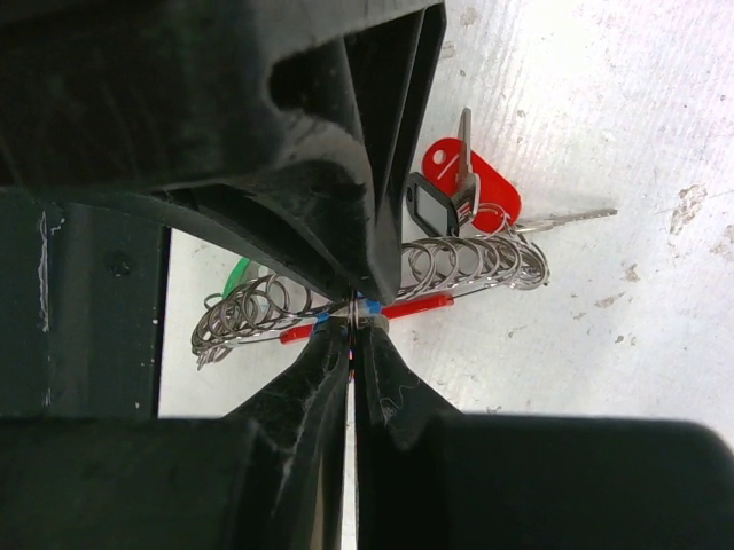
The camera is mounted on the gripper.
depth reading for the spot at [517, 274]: 17 centimetres.
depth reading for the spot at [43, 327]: 27 centimetres.
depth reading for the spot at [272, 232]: 10 centimetres.
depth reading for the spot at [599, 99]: 20 centimetres.
